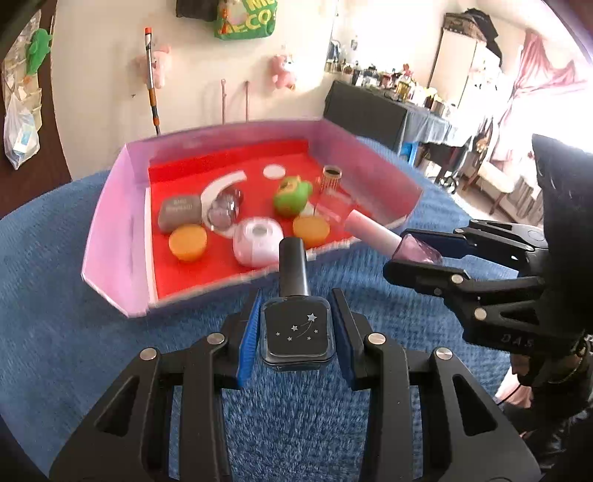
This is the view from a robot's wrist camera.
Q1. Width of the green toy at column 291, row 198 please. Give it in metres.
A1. The green toy at column 291, row 198: about 0.035 metres.

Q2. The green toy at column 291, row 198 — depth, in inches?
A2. About 9.6 inches from the camera.

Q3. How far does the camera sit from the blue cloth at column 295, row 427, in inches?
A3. 4.5 inches from the camera.

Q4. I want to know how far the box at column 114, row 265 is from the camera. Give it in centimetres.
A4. Looks like 14.6 centimetres.

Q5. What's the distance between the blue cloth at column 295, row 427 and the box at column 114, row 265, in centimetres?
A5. That's roughly 18.6 centimetres.

